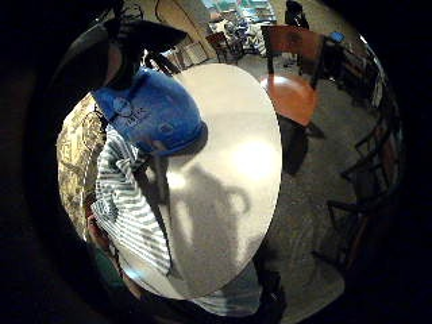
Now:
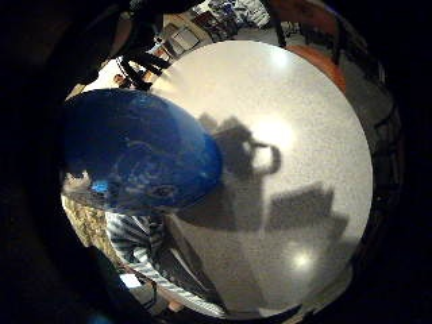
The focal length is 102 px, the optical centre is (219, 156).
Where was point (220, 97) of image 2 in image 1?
[204, 88]
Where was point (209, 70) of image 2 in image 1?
[204, 78]
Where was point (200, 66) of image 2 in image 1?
[199, 76]
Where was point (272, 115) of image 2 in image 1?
[221, 91]
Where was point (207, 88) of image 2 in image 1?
[200, 85]
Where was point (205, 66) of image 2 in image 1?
[202, 76]
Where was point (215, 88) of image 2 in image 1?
[203, 85]
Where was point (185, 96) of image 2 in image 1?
[187, 89]
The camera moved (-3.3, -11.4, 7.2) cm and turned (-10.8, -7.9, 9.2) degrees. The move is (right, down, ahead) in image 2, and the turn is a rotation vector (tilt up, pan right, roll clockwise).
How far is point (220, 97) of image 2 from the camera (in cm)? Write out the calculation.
In image 1: (204, 88)
Lens distortion: too large to triangulate
Estimated depth ≈ 9.3 cm
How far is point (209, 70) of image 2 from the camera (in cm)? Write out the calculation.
In image 1: (204, 78)
Lens distortion: too large to triangulate
Estimated depth ≈ 11.2 cm
